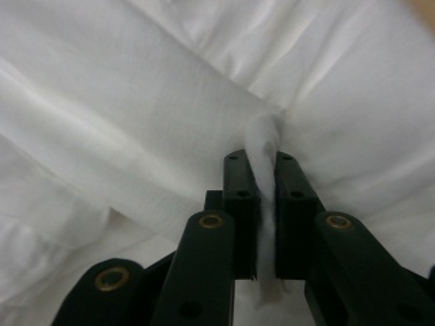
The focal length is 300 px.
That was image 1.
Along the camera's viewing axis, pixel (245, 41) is 14.9 centimeters out.
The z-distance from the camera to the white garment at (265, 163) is 9.6 centimeters.
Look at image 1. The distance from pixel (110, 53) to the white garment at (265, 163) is 9.1 centimeters.
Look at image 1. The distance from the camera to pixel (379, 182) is 11.8 centimeters.
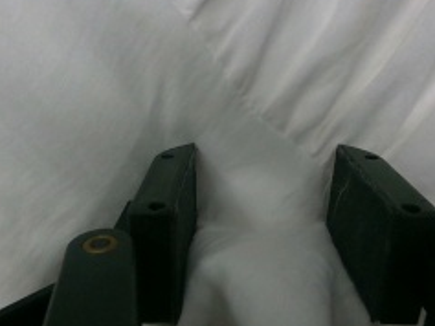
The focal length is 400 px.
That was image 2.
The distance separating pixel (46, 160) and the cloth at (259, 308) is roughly 8.9 centimeters.
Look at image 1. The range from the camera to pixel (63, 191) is 14.8 centimeters.
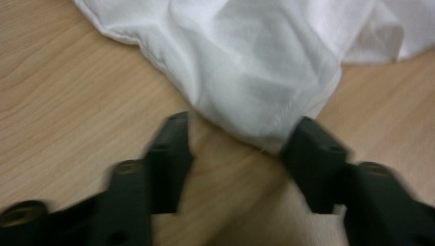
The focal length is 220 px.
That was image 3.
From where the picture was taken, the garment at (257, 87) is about 10.2 centimeters away.
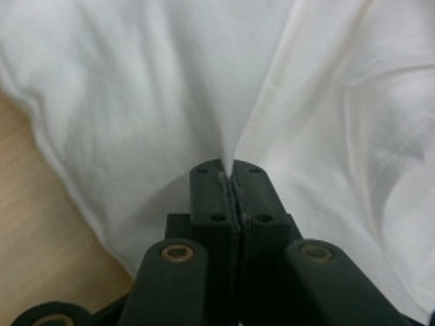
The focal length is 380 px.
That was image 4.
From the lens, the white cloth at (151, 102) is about 11.2 centimeters away.
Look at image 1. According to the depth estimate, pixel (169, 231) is 13.0 centimeters from the camera.
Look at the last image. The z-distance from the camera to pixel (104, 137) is 10.9 centimeters.
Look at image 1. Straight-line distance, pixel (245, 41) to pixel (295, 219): 10.5 centimeters.
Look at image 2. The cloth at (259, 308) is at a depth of 9.5 centimeters.
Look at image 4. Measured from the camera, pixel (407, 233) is 12.8 centimeters away.
